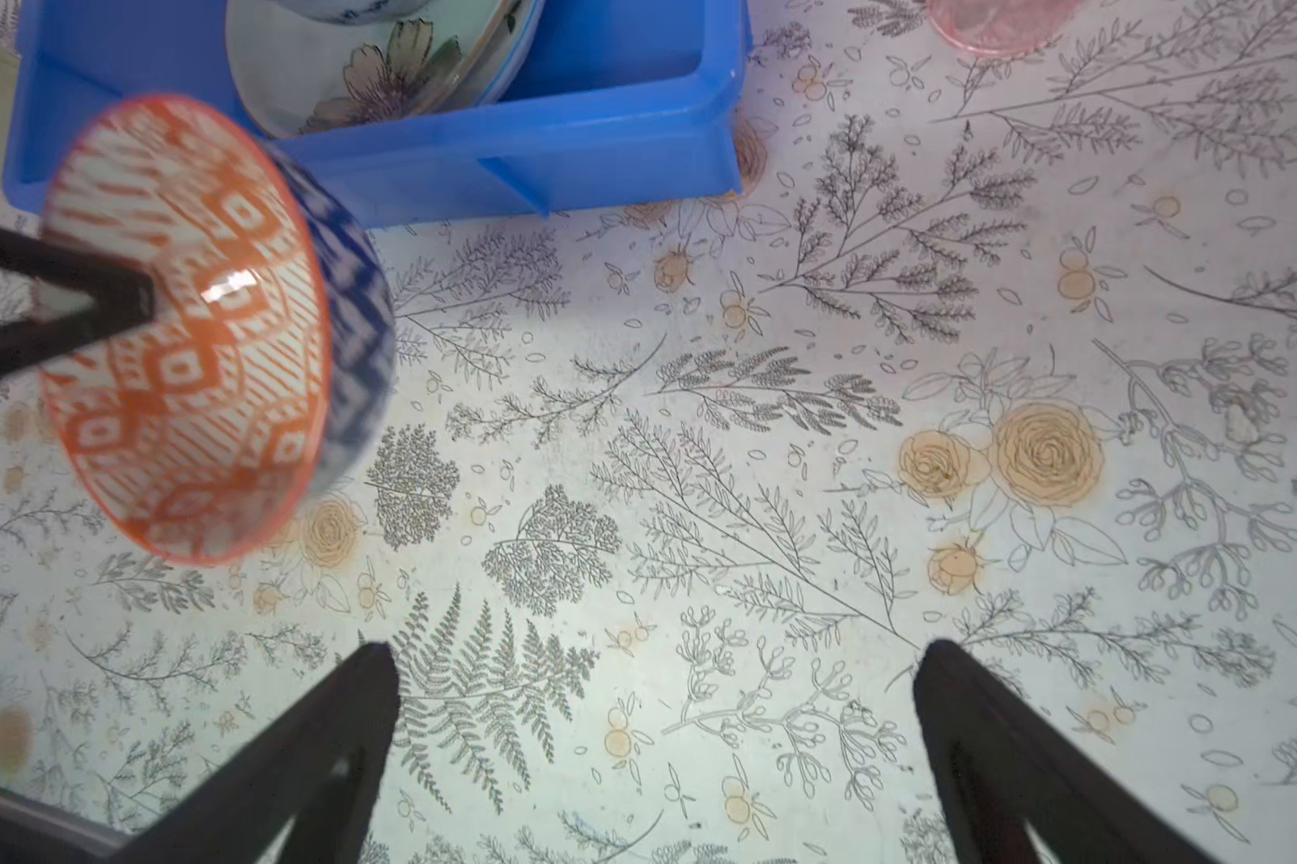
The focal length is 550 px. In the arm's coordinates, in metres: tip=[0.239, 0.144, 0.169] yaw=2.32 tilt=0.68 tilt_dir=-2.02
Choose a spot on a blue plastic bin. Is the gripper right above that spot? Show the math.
Blue plastic bin: pixel (605, 137)
Where the gripper would land: (752, 545)
Error right in the image ≈ -0.034 m
Error up in the image ≈ 0.137 m
Image right, in the arm's axes = (cos(yaw), sin(yaw)) = (cos(2.32), sin(2.32)) = (-0.681, 0.732)
Image up, in the arm's axes = (-sin(yaw), cos(yaw)) = (-0.732, -0.681)
Move = error right · image right + error up · image up = -0.034 · (-0.681, 0.732) + 0.137 · (-0.732, -0.681) = (-0.077, -0.118) m
New position = tip + move = (0.239, 0.144) + (-0.077, -0.118) = (0.162, 0.026) m
Length of the move = √((-0.077)² + (-0.118)²) = 0.141 m
Lined up (within 0.02 m)? 0.141 ≥ 0.02, so no
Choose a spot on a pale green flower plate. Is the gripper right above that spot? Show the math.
Pale green flower plate: pixel (395, 62)
Where the gripper would land: (752, 545)
Error right in the image ≈ -0.172 m
Error up in the image ≈ 0.228 m
Image right, in the arm's axes = (cos(yaw), sin(yaw)) = (cos(2.32), sin(2.32)) = (-0.681, 0.732)
Image up, in the arm's axes = (-sin(yaw), cos(yaw)) = (-0.732, -0.681)
Move = error right · image right + error up · image up = -0.172 · (-0.681, 0.732) + 0.228 · (-0.732, -0.681) = (-0.050, -0.281) m
New position = tip + move = (0.239, 0.144) + (-0.050, -0.281) = (0.189, -0.137) m
Length of the move = √((-0.050)² + (-0.281)²) = 0.285 m
Lined up (within 0.02 m)? 0.285 ≥ 0.02, so no
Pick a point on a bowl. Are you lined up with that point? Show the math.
Bowl: pixel (201, 331)
Where the gripper would land: (752, 545)
Error right in the image ≈ -0.175 m
Error up in the image ≈ 0.078 m
Image right, in the arm's axes = (cos(yaw), sin(yaw)) = (cos(2.32), sin(2.32)) = (-0.681, 0.732)
Image up, in the arm's axes = (-sin(yaw), cos(yaw)) = (-0.732, -0.681)
Move = error right · image right + error up · image up = -0.175 · (-0.681, 0.732) + 0.078 · (-0.732, -0.681) = (0.062, -0.181) m
New position = tip + move = (0.239, 0.144) + (0.062, -0.181) = (0.301, -0.037) m
Length of the move = √(0.062² + (-0.181)²) = 0.191 m
Lined up (within 0.02 m)? 0.191 ≥ 0.02, so no
